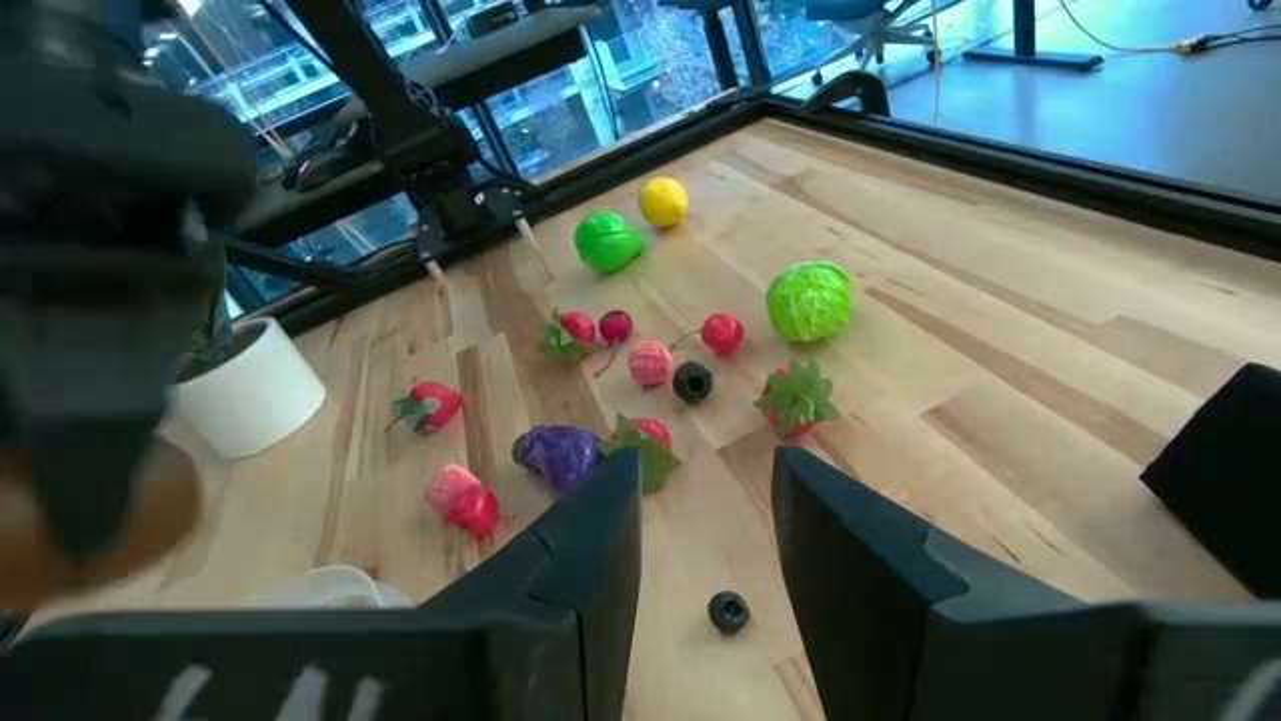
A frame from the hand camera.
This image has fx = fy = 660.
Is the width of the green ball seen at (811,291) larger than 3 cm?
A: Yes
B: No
A

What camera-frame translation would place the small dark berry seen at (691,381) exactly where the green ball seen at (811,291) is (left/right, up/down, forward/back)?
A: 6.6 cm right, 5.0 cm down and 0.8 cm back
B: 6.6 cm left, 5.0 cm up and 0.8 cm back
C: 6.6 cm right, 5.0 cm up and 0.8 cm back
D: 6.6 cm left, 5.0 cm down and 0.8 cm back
C

